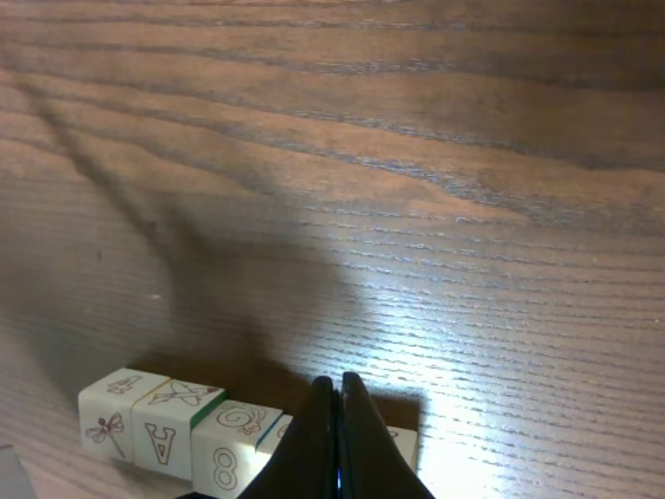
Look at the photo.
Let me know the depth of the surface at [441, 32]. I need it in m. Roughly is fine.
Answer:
Approximately 0.16m.
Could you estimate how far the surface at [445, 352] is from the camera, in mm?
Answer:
Roughly 178mm.
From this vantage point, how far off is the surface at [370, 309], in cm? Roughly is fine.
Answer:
Depth: 18cm.
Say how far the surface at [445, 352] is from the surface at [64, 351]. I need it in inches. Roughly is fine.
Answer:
Roughly 8in in a straight line.
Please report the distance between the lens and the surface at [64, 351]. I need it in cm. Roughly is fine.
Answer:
I'd say 24cm.
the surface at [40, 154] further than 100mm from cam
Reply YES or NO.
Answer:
YES
